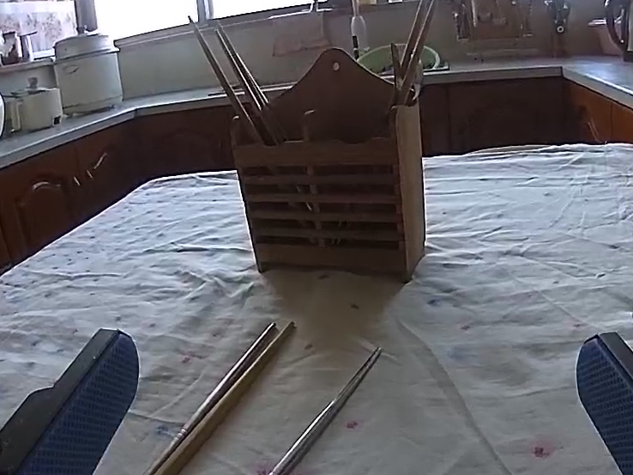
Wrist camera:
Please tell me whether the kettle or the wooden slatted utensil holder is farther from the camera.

The kettle is the farther one.

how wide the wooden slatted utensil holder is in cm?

About 15.5 centimetres across.

